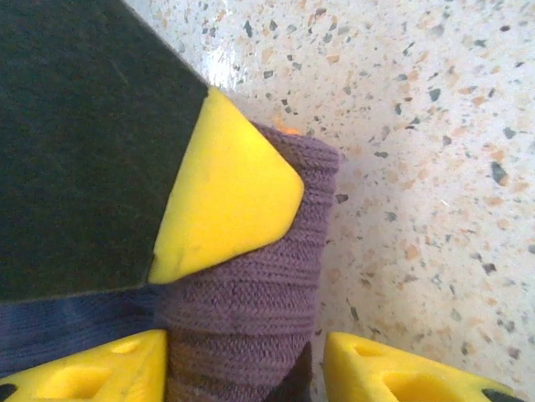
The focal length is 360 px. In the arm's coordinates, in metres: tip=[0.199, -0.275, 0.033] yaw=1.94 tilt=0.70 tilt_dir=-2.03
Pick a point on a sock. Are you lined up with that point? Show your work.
Sock: pixel (238, 318)
Where the gripper would land if lowered straight down: (246, 351)
Offset right in the picture: about 0.005 m (as if seen from straight overhead; perspective puts the point's pixel left of the landing spot)
Offset up in the picture: about 0.012 m
Picture right, in the arm's axes = (cos(yaw), sin(yaw)) = (cos(1.94), sin(1.94)) = (-0.361, 0.933)
Picture up, in the arm's axes = (-sin(yaw), cos(yaw)) = (-0.933, -0.361)
Move = offset right * picture right + offset up * picture up = 0.005 * (-0.361, 0.933) + 0.012 * (-0.933, -0.361) = (-0.013, 0.000) m
Goal = tip + move = (0.199, -0.275) + (-0.013, 0.000) = (0.186, -0.275) m
Length of the move = sqrt((-0.013)^2 + 0.000^2) = 0.013 m
Lined up (within 0.02 m)? 0.013 < 0.02, so yes
